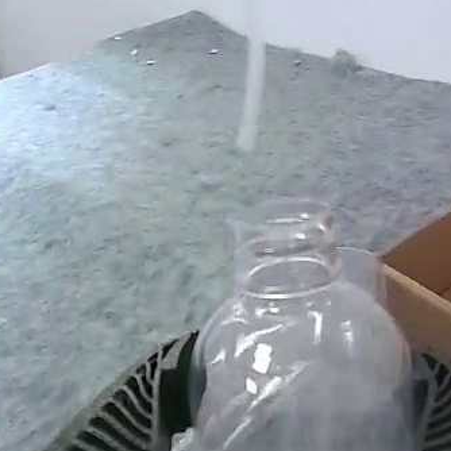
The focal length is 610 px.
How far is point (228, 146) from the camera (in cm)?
53.7
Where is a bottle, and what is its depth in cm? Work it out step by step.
Position in the image: (295, 430)
Edge pixels: (192, 378), (409, 378)
Apparent size = 409 − 192 = 217 px
Actual size ≈ 4.2 cm
Distance = focal length × actual size ÷ apparent size = 610 × 4.2 ÷ 217 = 11.8 cm
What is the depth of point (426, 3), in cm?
59.5
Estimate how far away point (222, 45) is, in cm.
72.2
